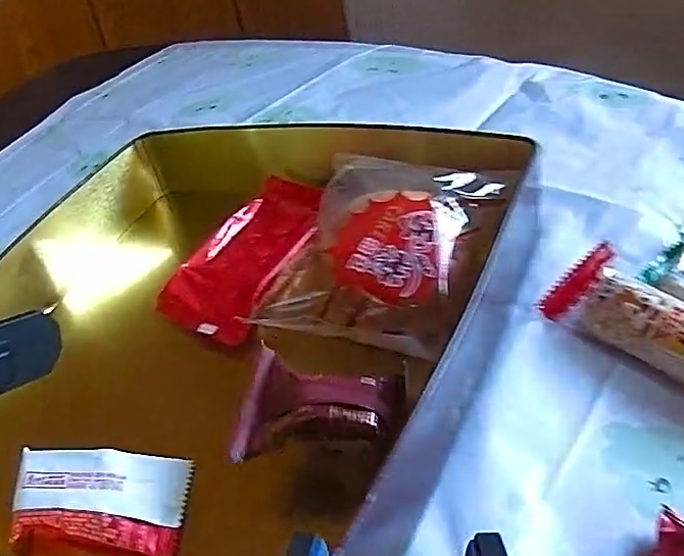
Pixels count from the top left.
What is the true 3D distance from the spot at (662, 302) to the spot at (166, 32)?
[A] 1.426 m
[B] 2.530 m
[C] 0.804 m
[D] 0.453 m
A
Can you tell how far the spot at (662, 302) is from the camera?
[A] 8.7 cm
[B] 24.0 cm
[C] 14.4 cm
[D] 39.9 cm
B
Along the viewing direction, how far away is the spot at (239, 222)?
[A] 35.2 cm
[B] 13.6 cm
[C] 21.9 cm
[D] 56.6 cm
A
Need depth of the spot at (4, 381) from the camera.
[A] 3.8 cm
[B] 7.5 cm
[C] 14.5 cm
C
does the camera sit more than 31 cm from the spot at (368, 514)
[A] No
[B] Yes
A
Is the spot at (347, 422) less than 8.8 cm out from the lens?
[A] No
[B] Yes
A
